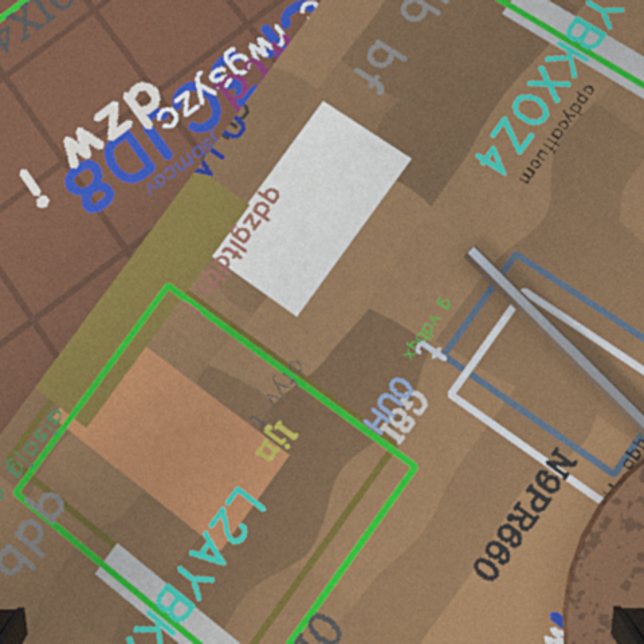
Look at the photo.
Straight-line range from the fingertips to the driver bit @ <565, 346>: 9 cm.
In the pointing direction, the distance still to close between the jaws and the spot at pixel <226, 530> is 7 cm.
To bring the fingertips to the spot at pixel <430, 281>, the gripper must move 3 cm to the right, 3 cm up and 8 cm forward.
